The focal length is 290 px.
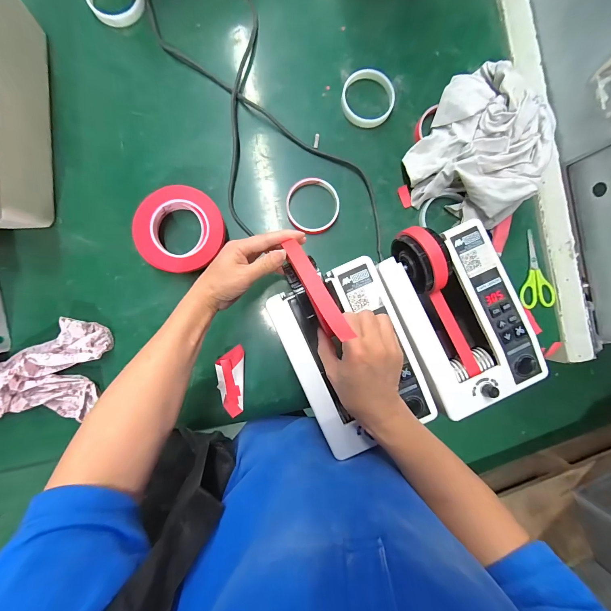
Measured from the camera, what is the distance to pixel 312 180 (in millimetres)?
466

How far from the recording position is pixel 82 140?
1.489 ft

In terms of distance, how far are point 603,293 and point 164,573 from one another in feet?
2.254

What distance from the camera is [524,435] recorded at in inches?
50.14

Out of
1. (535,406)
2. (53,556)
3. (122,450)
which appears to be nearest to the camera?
(53,556)

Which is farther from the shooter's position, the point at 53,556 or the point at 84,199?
the point at 84,199

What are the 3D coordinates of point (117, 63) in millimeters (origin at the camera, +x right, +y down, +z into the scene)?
(-291, -376, 455)

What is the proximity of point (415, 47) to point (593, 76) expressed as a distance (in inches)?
10.22

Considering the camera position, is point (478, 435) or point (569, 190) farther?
point (478, 435)

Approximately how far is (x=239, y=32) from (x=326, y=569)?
670mm

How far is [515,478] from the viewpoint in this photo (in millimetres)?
1250

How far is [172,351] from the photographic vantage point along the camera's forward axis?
0.921 ft

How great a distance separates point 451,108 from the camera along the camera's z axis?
0.441 meters

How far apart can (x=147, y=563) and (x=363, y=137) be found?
0.561m

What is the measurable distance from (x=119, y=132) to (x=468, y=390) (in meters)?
0.613

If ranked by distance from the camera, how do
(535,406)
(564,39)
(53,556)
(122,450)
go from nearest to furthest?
(53,556) < (122,450) < (564,39) < (535,406)

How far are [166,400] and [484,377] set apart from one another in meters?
0.346

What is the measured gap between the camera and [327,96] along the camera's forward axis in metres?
0.472

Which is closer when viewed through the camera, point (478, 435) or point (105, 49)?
point (105, 49)

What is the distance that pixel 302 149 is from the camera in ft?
1.543

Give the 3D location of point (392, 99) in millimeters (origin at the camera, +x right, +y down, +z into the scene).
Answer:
(139, -329, 468)

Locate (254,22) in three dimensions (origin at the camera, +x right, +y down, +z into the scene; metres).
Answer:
(-0.080, -0.448, 0.466)

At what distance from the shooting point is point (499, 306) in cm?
34.2
